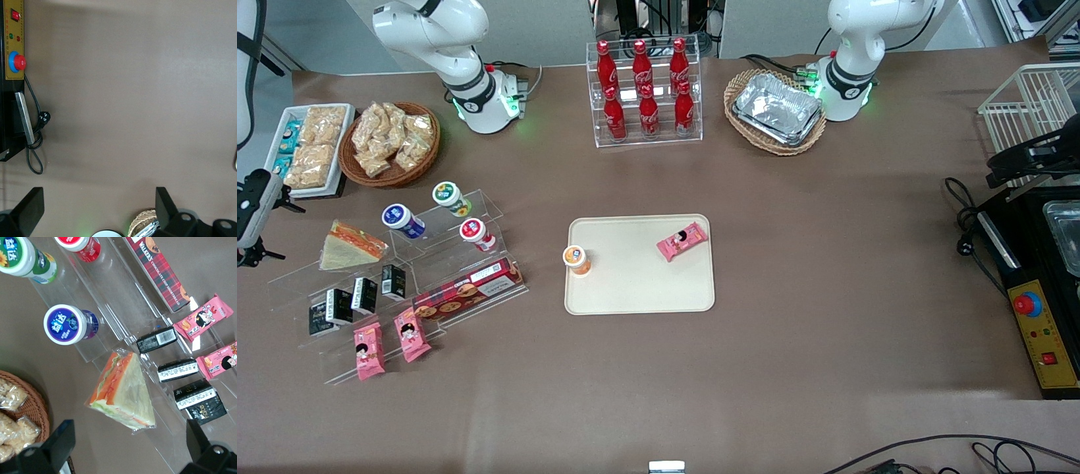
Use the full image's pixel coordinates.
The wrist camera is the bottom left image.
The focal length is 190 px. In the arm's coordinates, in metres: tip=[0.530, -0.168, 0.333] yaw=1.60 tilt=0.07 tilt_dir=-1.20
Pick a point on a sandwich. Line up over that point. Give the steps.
Sandwich: pixel (122, 392)
Where the gripper would land: (149, 356)
Gap right in the image ~ -0.027 m
Gap up in the image ~ -0.012 m
Image right, in the arm's axes = (cos(yaw), sin(yaw)) = (cos(1.60), sin(1.60)) = (-0.029, 1.000)
Image up, in the arm's axes = (-sin(yaw), cos(yaw)) = (-1.000, -0.029)
Move = gap right * image right + gap up * image up = -0.027 * (-0.029, 1.000) + (-0.012) * (-1.000, -0.029) = (0.013, -0.027) m
Target = tip + move = (0.530, -0.168) + (0.013, -0.027) = (0.543, -0.195) m
Length of the move = sqrt(0.013**2 + (-0.027)**2) = 0.030 m
Lined up to begin with (within 0.02 m)? 0.030 >= 0.02, so no
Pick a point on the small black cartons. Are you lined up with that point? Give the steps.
Small black cartons: pixel (177, 370)
Where the gripper would land: (149, 356)
Gap right in the image ~ 0.058 m
Gap up in the image ~ -0.004 m
Image right, in the arm's axes = (cos(yaw), sin(yaw)) = (cos(1.60), sin(1.60)) = (-0.029, 1.000)
Image up, in the arm's axes = (-sin(yaw), cos(yaw)) = (-1.000, -0.029)
Move = gap right * image right + gap up * image up = 0.058 * (-0.029, 1.000) + (-0.004) * (-1.000, -0.029) = (0.002, 0.058) m
Target = tip + move = (0.530, -0.168) + (0.002, 0.058) = (0.532, -0.110) m
Length of the move = sqrt(0.002**2 + 0.058**2) = 0.058 m
Lined up (within 0.02 m)? 0.058 >= 0.02, so no
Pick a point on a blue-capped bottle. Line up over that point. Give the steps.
Blue-capped bottle: pixel (65, 325)
Where the gripper would land: (149, 356)
Gap right in the image ~ -0.101 m
Gap up in the image ~ 0.081 m
Image right, in the arm's axes = (cos(yaw), sin(yaw)) = (cos(1.60), sin(1.60)) = (-0.029, 1.000)
Image up, in the arm's axes = (-sin(yaw), cos(yaw)) = (-1.000, -0.029)
Move = gap right * image right + gap up * image up = -0.101 * (-0.029, 1.000) + 0.081 * (-1.000, -0.029) = (-0.078, -0.103) m
Target = tip + move = (0.530, -0.168) + (-0.078, -0.103) = (0.452, -0.271) m
Length of the move = sqrt((-0.078)**2 + (-0.103)**2) = 0.129 m
Lined up to begin with (within 0.02 m)? 0.129 >= 0.02, so no
